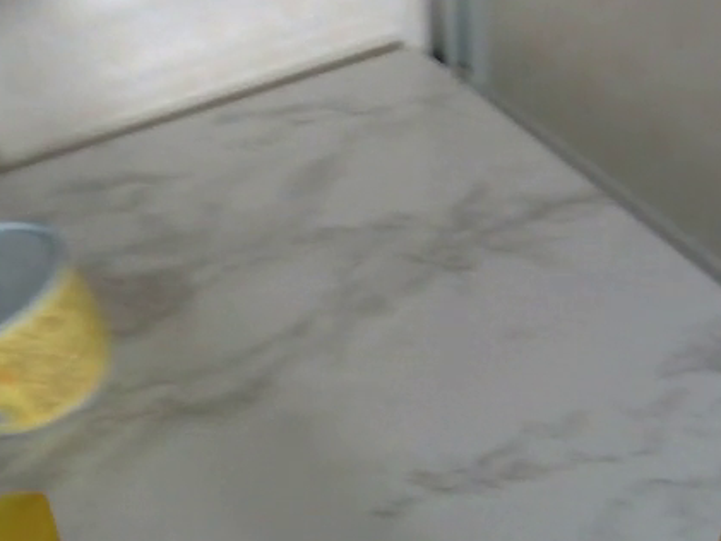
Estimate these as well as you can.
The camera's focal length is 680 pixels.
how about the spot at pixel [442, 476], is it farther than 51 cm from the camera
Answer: No.
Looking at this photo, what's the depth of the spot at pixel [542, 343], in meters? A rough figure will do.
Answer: Roughly 0.31 m.
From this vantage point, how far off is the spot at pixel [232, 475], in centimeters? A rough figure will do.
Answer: Roughly 28 cm.
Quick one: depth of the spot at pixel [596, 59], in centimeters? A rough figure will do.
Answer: Roughly 42 cm.
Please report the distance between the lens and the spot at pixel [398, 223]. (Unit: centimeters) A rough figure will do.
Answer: Roughly 39 cm.
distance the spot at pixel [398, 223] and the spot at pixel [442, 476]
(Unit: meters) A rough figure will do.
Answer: Roughly 0.16 m.
